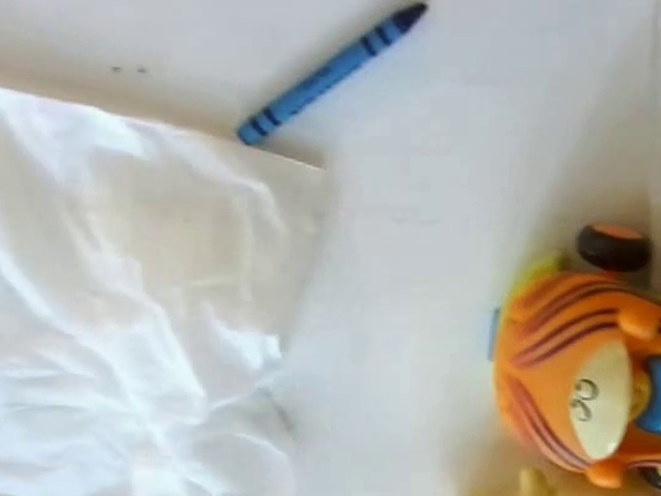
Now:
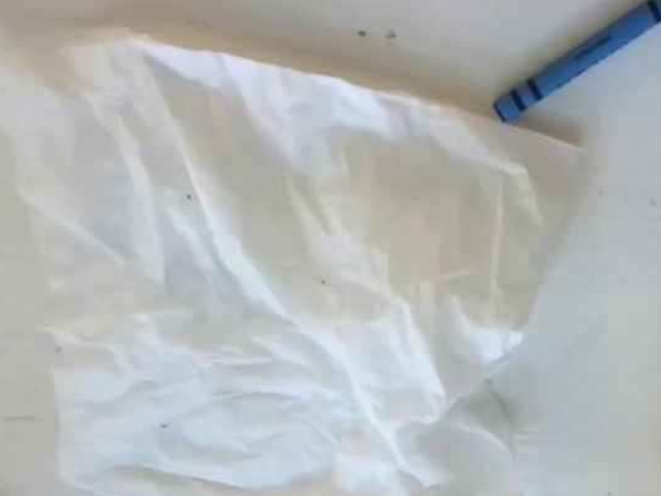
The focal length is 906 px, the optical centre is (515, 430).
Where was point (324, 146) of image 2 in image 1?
[86, 168]
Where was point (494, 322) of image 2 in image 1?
[248, 326]
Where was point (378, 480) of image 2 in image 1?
[170, 491]
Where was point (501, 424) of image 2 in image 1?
[283, 435]
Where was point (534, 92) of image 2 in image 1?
[271, 119]
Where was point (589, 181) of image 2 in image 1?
[336, 199]
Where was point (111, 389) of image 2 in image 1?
out of view
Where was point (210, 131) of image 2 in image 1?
out of view
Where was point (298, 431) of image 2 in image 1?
[89, 443]
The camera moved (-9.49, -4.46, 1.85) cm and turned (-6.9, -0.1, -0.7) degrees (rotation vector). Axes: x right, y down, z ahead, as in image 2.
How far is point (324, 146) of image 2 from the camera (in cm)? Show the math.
Same point in image 1: (86, 168)
Lens distortion: small
Without the rotation = (86, 168) rotated by (6.9, 0.1, 0.7) degrees = (73, 40)
Shift in x = 73 − 324 = -251 px
Pixels from centre = 73 − 515 = -442 px
Depth = (focal length × move right − pixels from centre × move ahead) / shift = (906 × (-9.49) − (-442) × 1.85) / (-251) = (-8597.94 − (-817.7)) / (-251) = -7780.24 / (-251) = 31.0 cm
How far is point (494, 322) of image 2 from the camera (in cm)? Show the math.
Same point in image 1: (248, 326)
Lens distortion: small
Without the rotation = (248, 326) rotated by (6.9, 0.1, 0.7) degrees = (246, 210)
Shift in x = 246 − 494 = -248 px
Pixels from centre = 246 − 515 = -269 px
Depth = (focal length × move right − pixels from centre × move ahead) / shift = (906 × (-9.49) − (-269) × 1.85) / (-248) = (-8597.94 − (-497.65)) / (-248) = -8100.29 / (-248) = 32.7 cm
